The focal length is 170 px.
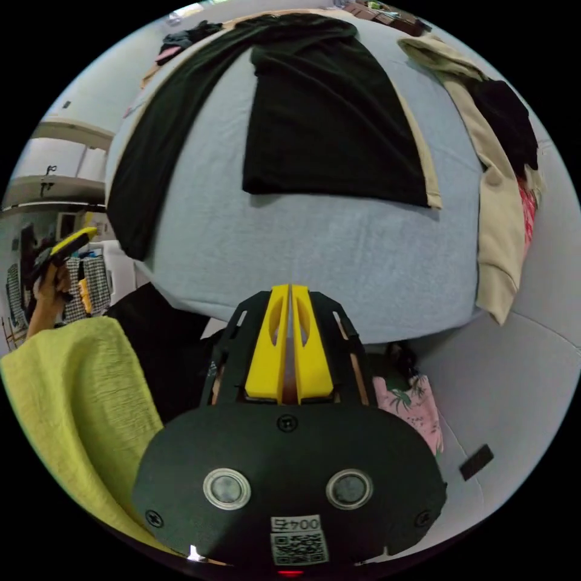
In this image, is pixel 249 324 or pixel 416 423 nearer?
pixel 249 324

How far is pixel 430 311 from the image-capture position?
148 millimetres

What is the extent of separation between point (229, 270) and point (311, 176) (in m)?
0.13

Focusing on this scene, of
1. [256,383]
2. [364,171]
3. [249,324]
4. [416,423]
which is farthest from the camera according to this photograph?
[416,423]

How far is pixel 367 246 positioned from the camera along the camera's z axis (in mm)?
147

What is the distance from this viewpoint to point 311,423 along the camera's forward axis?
0.143ft

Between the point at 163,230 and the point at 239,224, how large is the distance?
0.12 meters

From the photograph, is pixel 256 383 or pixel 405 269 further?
pixel 405 269

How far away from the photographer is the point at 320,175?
13.7 cm

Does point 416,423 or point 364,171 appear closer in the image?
point 364,171

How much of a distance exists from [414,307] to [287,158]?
202mm

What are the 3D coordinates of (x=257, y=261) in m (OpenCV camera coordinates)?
(-0.034, -0.033, 0.164)

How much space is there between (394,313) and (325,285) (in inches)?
3.15

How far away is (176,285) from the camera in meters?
0.18

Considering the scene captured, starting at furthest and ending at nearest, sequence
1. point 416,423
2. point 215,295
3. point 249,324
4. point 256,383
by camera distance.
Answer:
point 416,423
point 215,295
point 249,324
point 256,383

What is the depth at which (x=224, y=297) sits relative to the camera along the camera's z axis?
0.18 metres

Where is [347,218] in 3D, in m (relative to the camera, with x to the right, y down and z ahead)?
(0.052, -0.071, 0.144)

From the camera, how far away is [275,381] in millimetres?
61

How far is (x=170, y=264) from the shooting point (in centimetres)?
18.0

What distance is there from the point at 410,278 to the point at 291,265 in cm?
12.2

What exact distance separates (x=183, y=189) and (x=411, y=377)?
844 mm

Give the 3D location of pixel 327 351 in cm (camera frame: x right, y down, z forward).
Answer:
(1.6, 2.6, 7.3)

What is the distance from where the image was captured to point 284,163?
0.453 ft
